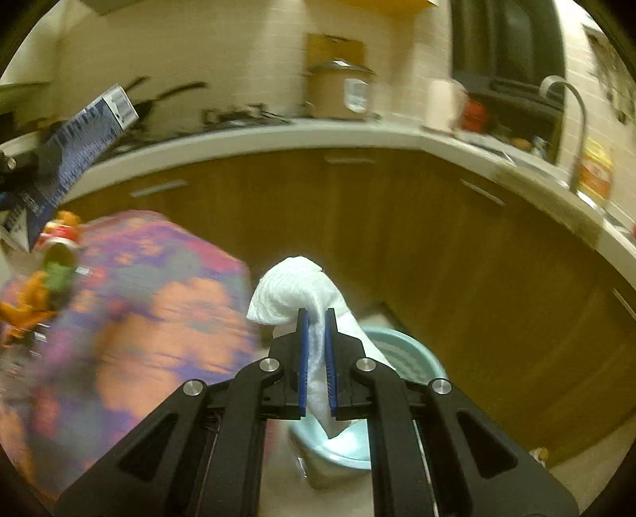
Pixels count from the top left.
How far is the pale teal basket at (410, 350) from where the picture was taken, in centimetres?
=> The camera is 41.6 cm from the pale teal basket at (410, 350).
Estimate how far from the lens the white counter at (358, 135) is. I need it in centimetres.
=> Looks like 58.1 cm.
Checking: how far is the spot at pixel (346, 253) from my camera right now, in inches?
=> It's about 32.5 in away.
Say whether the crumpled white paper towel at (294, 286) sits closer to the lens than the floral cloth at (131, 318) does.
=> Yes
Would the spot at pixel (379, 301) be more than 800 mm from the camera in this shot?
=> Yes
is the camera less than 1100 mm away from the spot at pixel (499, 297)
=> Yes
